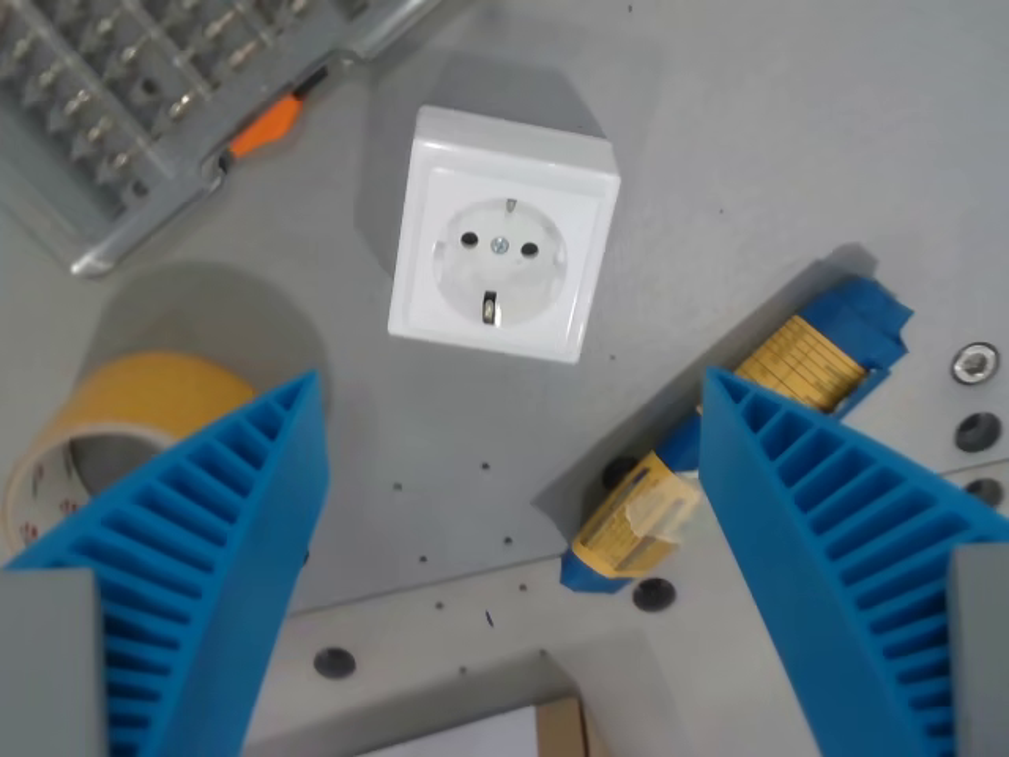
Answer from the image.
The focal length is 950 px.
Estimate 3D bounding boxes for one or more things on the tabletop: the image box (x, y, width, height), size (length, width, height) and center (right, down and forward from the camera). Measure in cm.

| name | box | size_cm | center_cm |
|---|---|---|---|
| white power socket | [388, 107, 232, 256] | [6.2, 6.0, 5.0] | [-0.2, -4.8, 30.3] |

